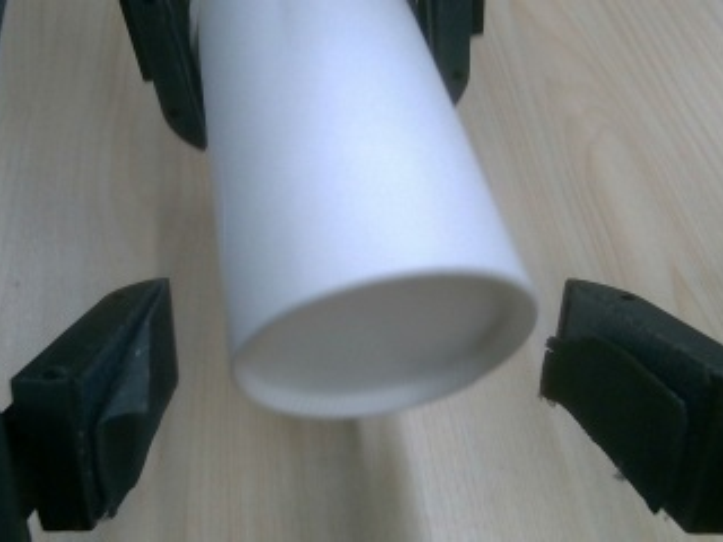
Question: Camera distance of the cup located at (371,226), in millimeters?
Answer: 78 millimeters

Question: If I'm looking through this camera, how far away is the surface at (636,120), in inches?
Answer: 9.2 inches

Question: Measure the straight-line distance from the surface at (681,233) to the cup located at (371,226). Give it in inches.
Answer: 7.2 inches

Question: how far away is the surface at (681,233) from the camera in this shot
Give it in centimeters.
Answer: 20.9 centimeters

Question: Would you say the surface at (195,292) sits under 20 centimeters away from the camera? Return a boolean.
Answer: True

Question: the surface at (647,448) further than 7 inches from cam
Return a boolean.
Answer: False

